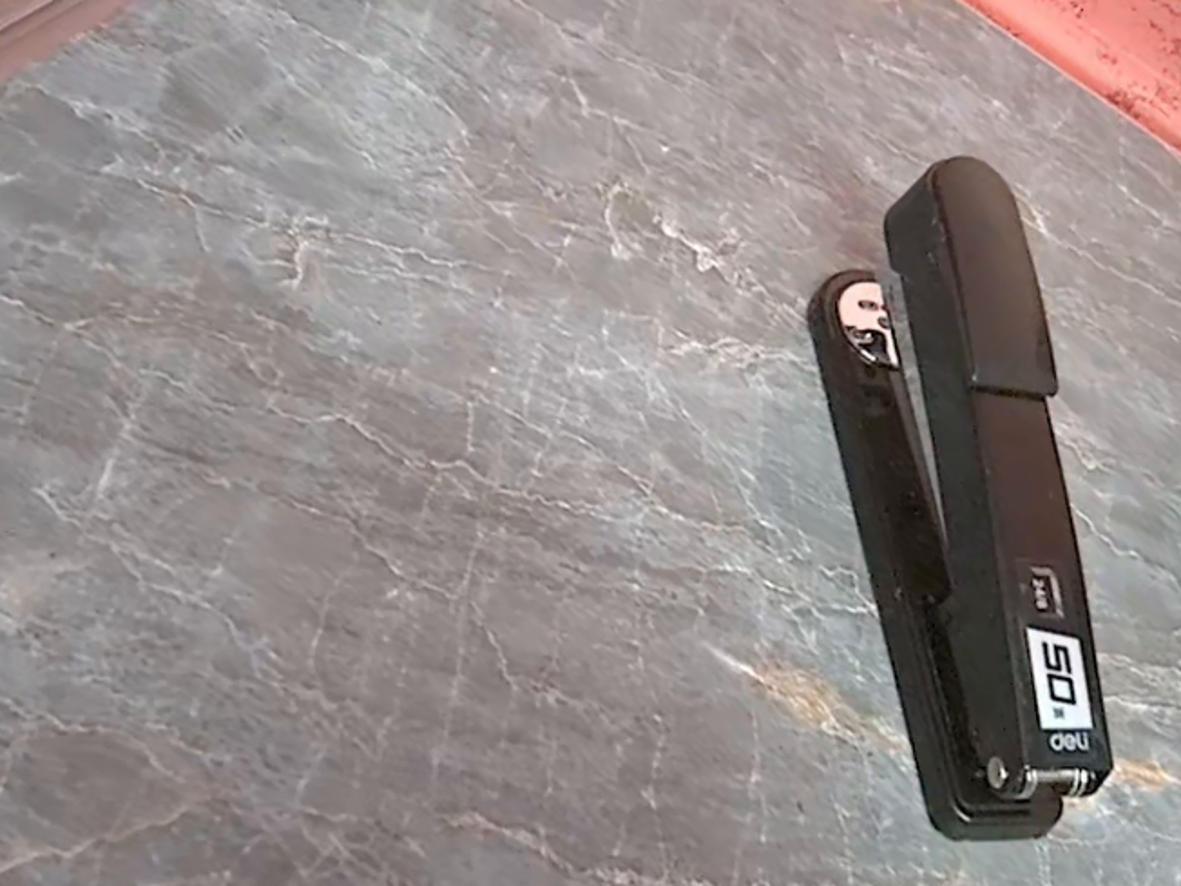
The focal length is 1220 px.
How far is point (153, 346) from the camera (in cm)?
26.2
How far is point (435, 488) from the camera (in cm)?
26.9
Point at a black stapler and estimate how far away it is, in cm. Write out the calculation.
Pixel: (973, 495)
Endpoints: (903, 195), (1031, 838)
Size in the image = sqrt((1031 - 903)^2 + (838 - 195)^2) = 656 px
True size ≈ 14.6 cm
Distance = focal length * true size / size in the image = 1220 * 14.6 / 656 = 27.2 cm
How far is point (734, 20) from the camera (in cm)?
41.2
